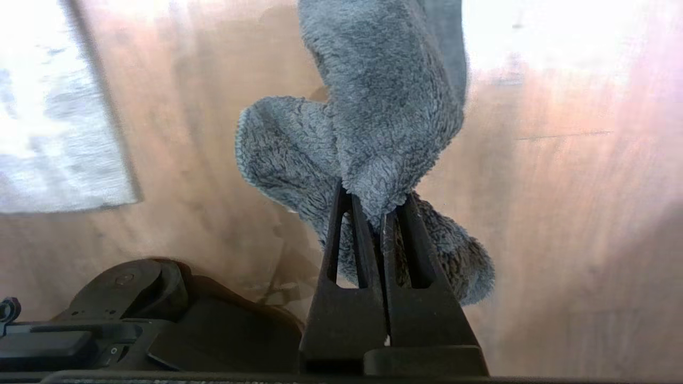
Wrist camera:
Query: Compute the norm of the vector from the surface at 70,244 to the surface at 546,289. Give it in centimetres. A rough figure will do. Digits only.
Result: 76
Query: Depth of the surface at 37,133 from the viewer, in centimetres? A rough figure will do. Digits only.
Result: 45
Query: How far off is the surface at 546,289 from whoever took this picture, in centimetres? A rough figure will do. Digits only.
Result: 55
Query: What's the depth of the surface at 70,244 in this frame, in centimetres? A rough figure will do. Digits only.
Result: 53
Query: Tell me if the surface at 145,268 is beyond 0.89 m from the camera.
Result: No
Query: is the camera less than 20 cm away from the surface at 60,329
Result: No
